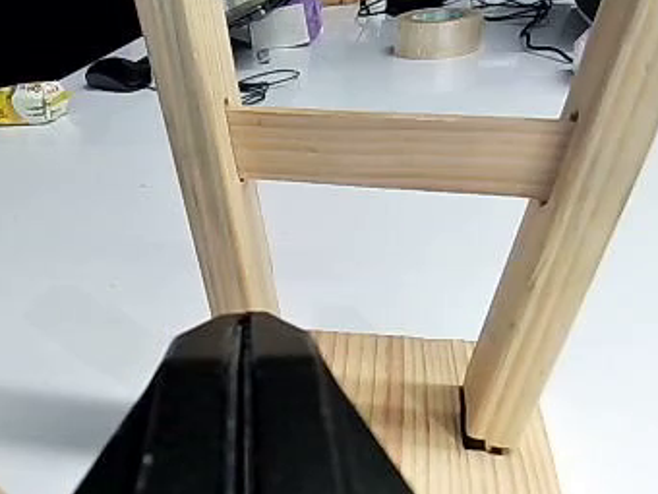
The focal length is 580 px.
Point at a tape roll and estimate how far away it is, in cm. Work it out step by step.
Pixel: (428, 33)
Opposite edges: (399, 33), (480, 33)
Apparent size = 480 - 399 = 81 px
Real size ≈ 10.5 cm
Depth = focal length * real size / apparent size = 580 * 10.5 / 81 = 75.2 cm
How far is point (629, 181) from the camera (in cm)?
17.2
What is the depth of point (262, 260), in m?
0.237
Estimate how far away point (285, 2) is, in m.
0.869
